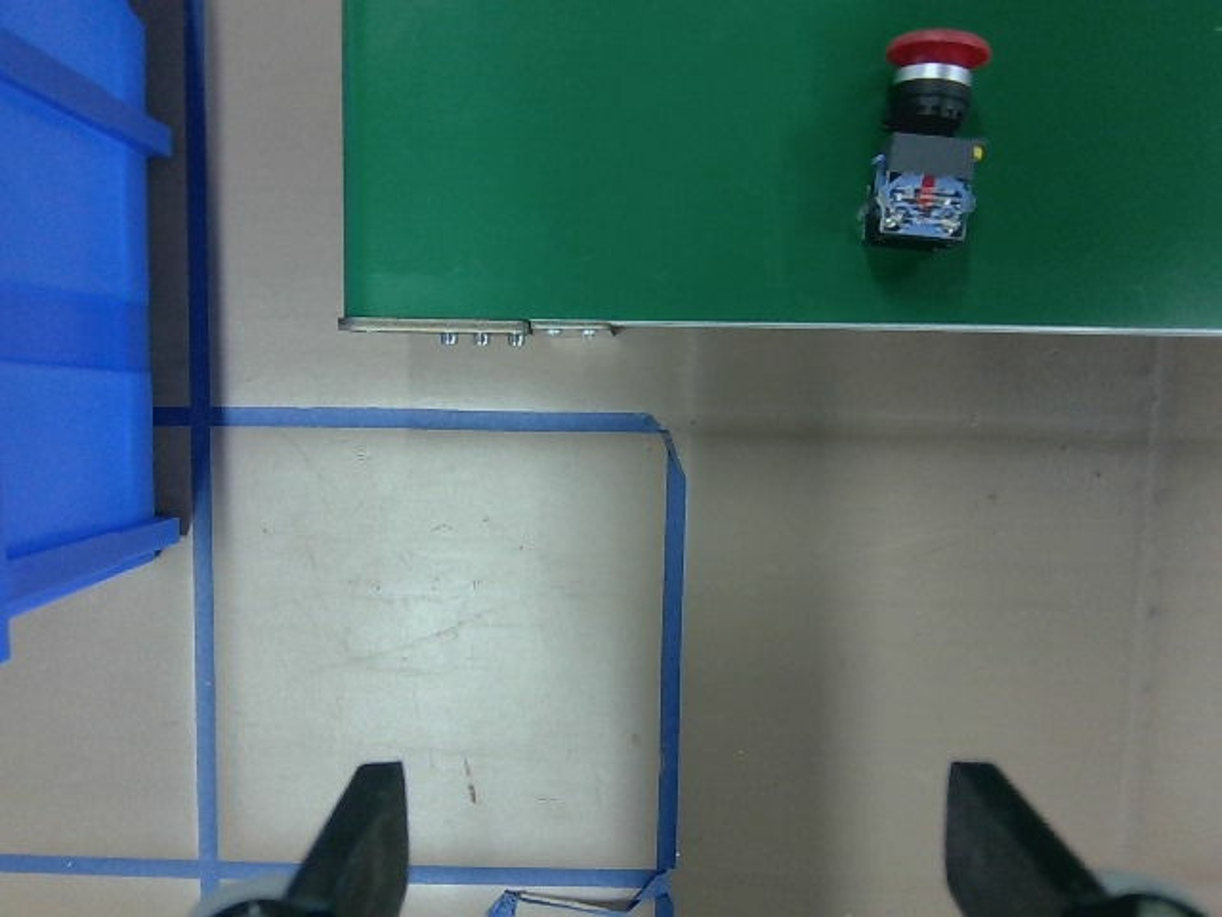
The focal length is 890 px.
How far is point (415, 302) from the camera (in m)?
0.37
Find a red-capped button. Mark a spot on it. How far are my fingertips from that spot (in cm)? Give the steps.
Where the fingertips would meet: at (684, 779), depth ≈ 16.0 cm
Red-capped button: at (927, 46), depth ≈ 34.4 cm
Ahead = object depth - fingertip depth = 34.4 - 16.0 = 18.4 cm
Right of the fingertips ≈ 10.8 cm
Down from the fingertips ≈ -21.9 cm
Straight-line distance = sqrt(ahead^2 + right^2 + down^2) = sqrt(18.4^2 + 10.8^2 + (-21.9)^2) = 30.6 cm
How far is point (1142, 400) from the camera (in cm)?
44.3
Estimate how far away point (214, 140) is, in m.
0.43
